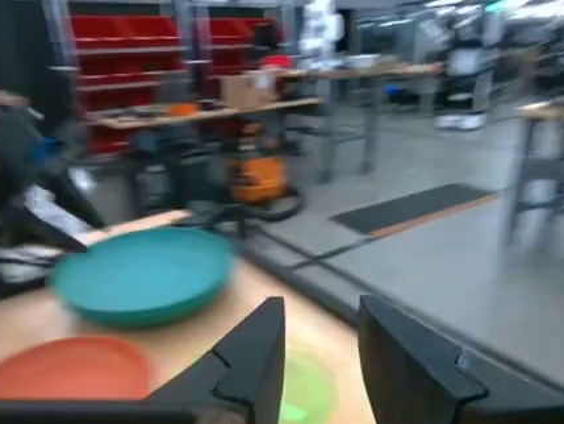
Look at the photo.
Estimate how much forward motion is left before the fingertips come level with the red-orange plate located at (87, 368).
28.6 cm
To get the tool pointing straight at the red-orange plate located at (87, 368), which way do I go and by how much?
left by 21.9 cm, down by 23.6 cm
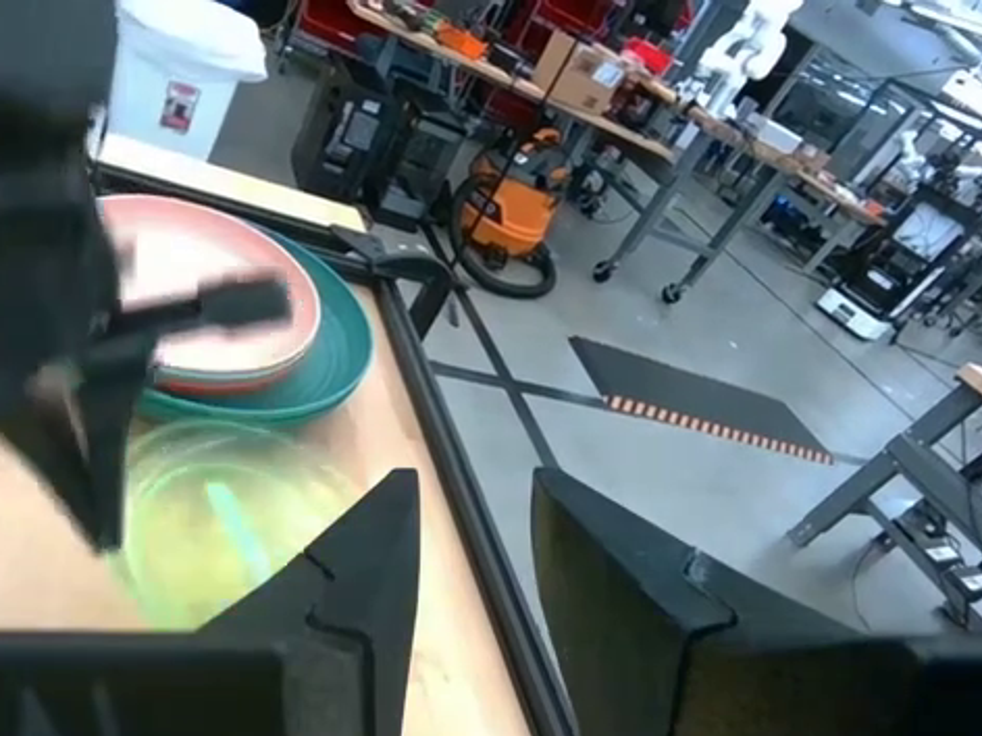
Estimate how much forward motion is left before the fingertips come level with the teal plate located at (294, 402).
34.0 cm
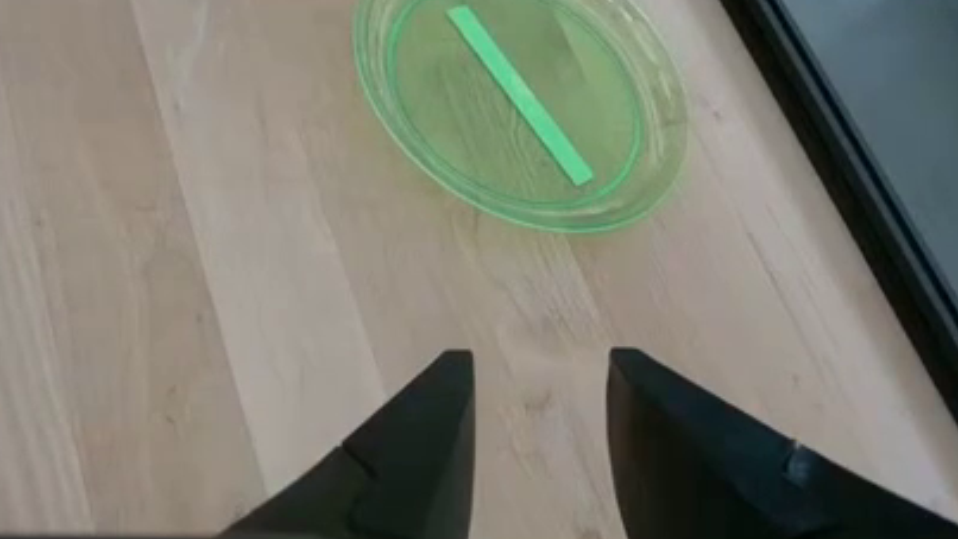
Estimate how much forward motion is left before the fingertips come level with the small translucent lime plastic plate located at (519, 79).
25.1 cm
